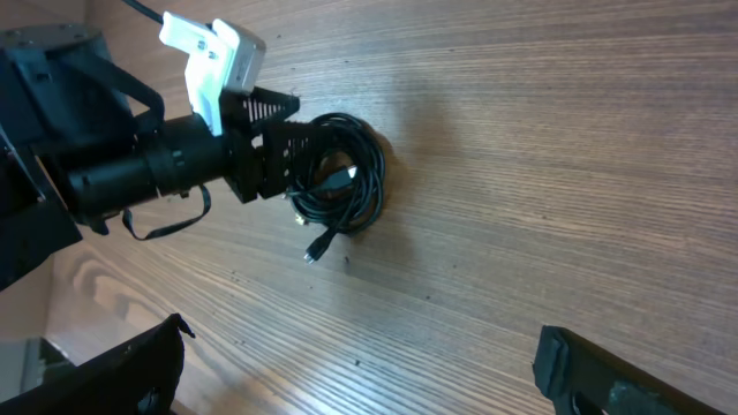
1. How far is the small plug at (316, 249) laterally from where the fingertips are?
A) left: 2 inches B) right: 2 inches
A) left: 2 inches
2. How far off is the small plug at (316, 249) from whoever took this picture?
A) 15 inches B) 29 inches C) 58 inches
A) 15 inches
